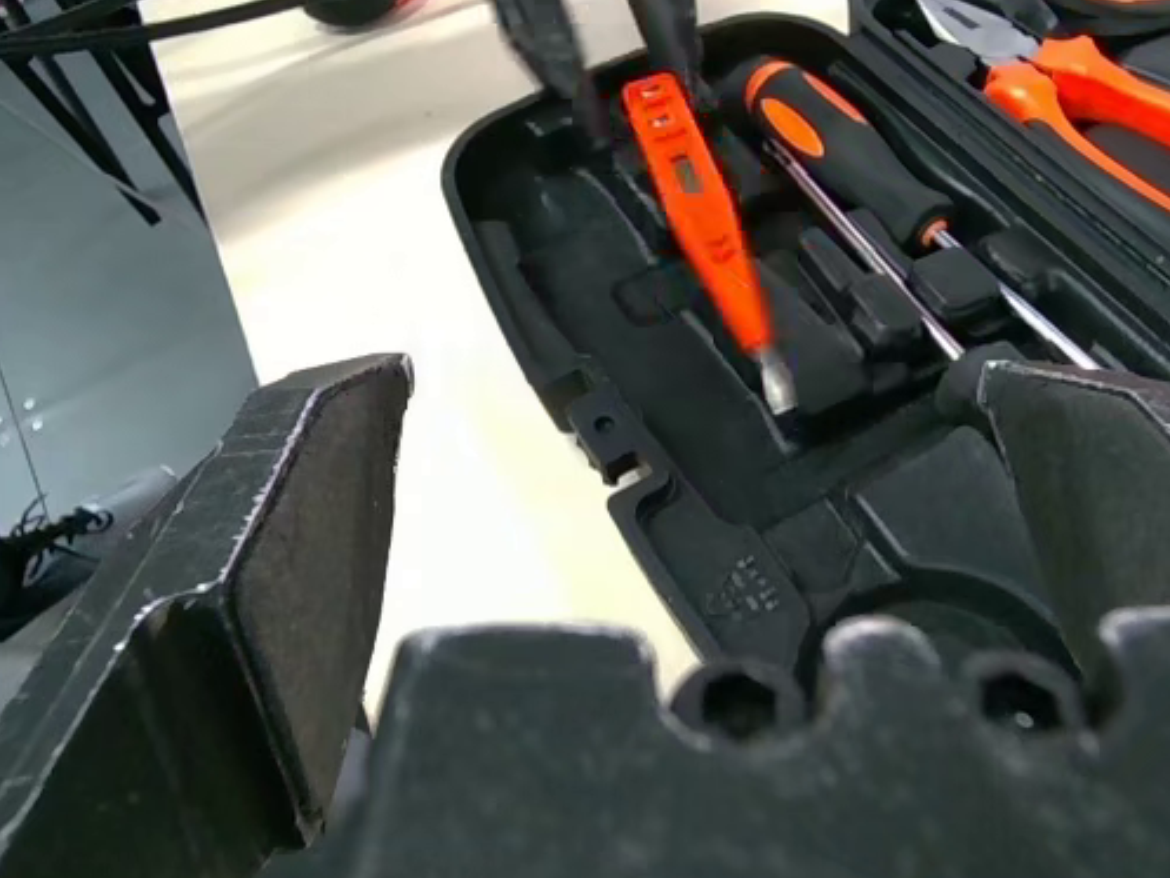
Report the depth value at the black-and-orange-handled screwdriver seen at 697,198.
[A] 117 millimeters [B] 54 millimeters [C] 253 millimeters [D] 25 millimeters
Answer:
[C] 253 millimeters
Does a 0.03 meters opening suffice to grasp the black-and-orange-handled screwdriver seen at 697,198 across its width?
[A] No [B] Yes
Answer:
[B] Yes
